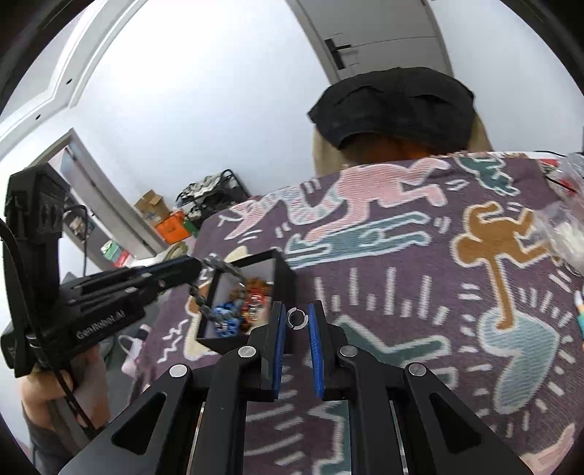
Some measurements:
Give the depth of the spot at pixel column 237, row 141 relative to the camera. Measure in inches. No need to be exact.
The depth is 63 inches.

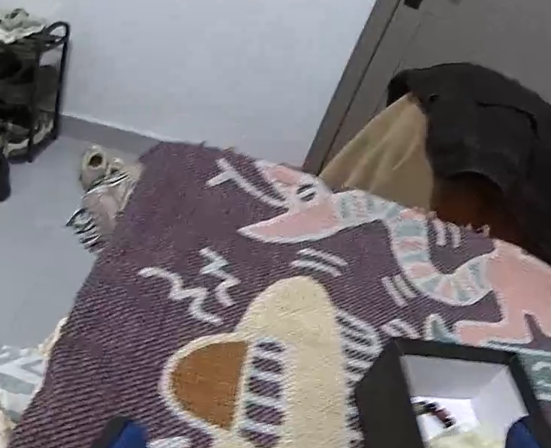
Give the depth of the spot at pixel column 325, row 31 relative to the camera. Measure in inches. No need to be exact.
The depth is 60 inches.

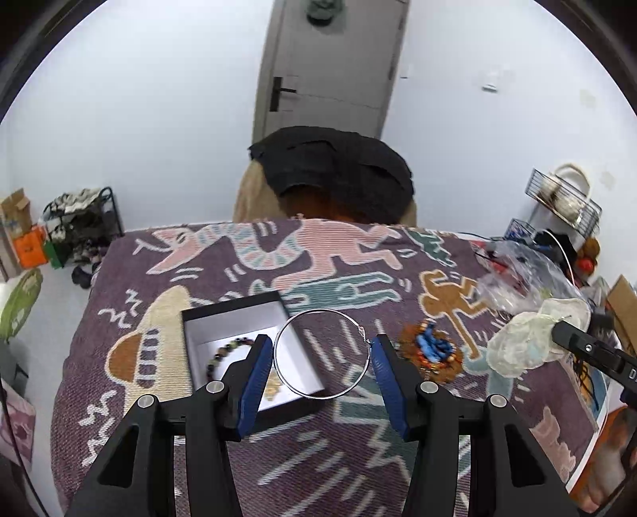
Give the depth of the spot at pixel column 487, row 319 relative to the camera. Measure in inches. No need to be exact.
The depth is 14 inches.

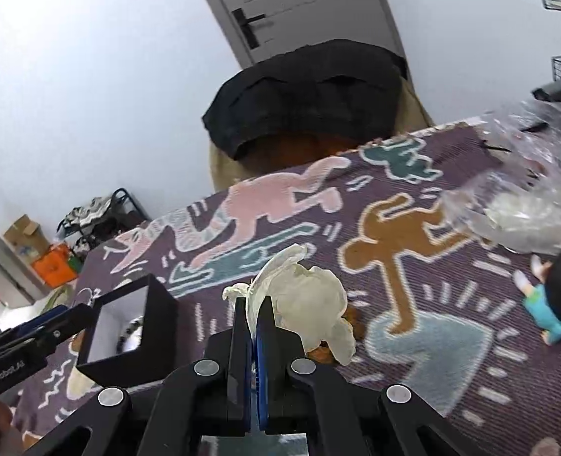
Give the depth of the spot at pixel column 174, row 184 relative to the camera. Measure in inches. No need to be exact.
The depth is 74 inches.

